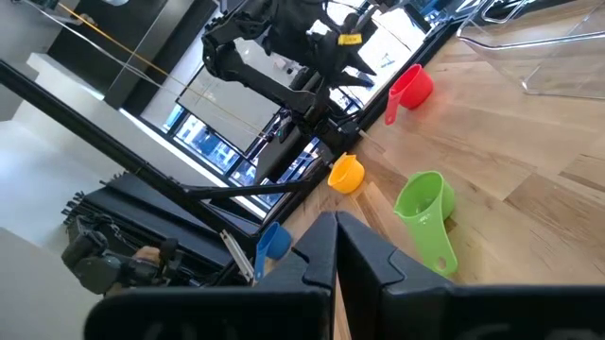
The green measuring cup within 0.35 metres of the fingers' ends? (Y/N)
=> Y
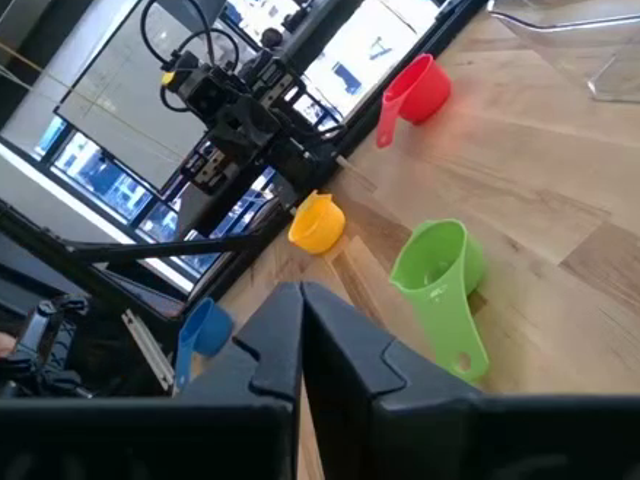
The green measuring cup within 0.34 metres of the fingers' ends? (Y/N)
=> Y
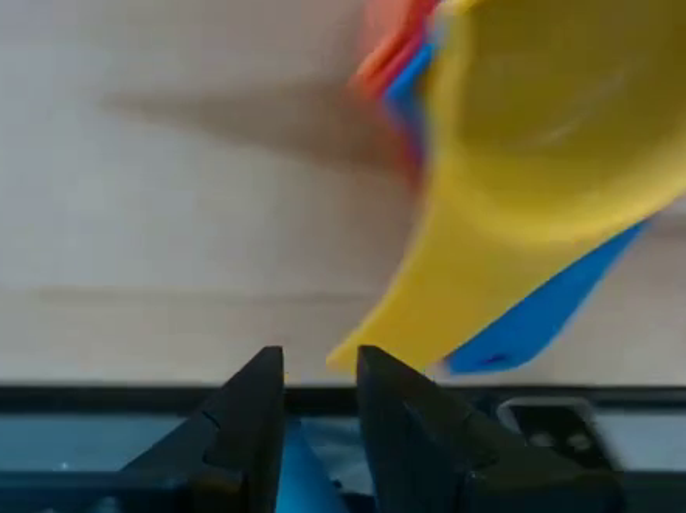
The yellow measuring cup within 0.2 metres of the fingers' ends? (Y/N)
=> Y
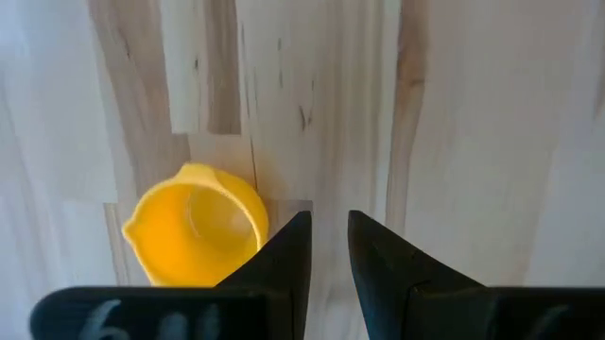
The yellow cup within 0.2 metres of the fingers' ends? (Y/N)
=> Y
